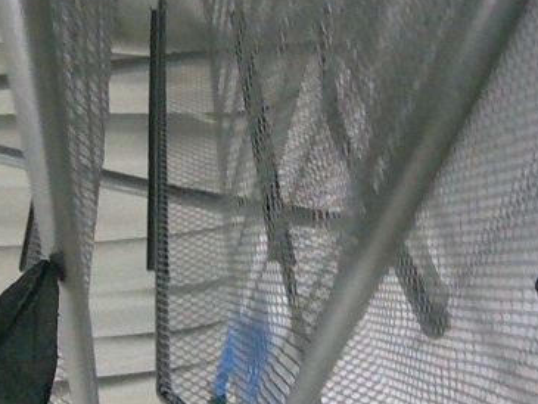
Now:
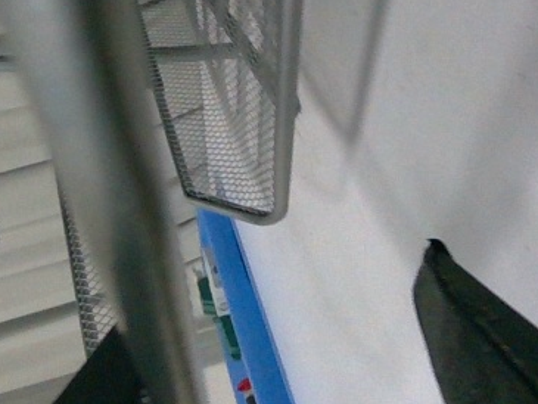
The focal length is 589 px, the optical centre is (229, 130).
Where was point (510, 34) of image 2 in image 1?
out of view
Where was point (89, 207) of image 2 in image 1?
moved
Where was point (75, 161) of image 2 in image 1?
moved
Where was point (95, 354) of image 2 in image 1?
on the gripper
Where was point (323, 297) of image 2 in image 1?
out of view
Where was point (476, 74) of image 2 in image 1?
out of view
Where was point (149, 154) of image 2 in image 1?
on the gripper
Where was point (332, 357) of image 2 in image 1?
out of view
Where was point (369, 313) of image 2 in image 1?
out of view
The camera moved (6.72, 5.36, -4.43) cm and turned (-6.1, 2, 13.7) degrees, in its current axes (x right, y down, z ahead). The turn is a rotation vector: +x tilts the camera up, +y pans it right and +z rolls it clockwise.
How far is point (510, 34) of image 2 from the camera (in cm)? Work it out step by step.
In image 1: out of view, so can't triangulate
Depth: about 14.3 cm
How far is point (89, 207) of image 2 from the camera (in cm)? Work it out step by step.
In image 1: it moved, so can't triangulate
Depth: about 6.3 cm
